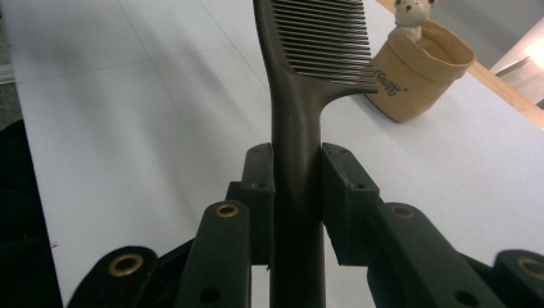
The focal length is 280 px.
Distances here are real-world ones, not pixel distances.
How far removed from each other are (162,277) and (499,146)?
1.234 feet

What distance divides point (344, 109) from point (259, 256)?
243 mm

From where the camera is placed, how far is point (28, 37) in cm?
25.7

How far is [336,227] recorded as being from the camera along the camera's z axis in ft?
0.263

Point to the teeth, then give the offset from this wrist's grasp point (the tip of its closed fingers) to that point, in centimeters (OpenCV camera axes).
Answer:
(327, 39), offset (1.1, -4.6, -1.6)

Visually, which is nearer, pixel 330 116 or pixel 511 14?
pixel 330 116

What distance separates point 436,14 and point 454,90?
5.027 ft

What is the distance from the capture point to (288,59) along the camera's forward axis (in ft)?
0.302

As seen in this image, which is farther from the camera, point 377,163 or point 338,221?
point 377,163

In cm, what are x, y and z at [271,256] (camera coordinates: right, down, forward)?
(0.0, 2.9, 8.0)

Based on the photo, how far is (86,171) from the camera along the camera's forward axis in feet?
0.648

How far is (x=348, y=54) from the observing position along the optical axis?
9.7cm

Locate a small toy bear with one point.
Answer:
[411, 13]

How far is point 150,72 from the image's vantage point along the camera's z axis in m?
0.266

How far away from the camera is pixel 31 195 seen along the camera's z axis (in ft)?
0.651

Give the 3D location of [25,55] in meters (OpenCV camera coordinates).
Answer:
(-0.217, -0.086, 0.244)

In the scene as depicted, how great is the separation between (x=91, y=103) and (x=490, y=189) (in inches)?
14.73

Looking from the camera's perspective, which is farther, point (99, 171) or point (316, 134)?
point (99, 171)

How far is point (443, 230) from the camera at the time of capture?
0.231m
